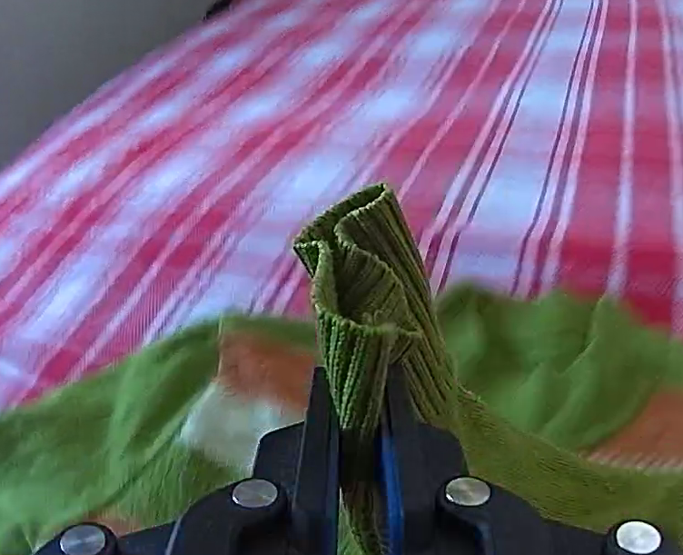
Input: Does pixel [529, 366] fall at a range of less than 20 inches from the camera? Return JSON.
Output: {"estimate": true}
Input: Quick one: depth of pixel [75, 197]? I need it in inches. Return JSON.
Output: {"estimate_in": 22.1}
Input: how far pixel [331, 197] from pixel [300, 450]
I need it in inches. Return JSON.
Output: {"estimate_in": 13.8}
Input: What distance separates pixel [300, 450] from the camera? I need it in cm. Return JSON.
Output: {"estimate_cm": 8.8}
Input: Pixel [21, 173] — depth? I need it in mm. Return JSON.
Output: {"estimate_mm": 681}
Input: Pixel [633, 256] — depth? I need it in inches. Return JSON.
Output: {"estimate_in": 11.9}
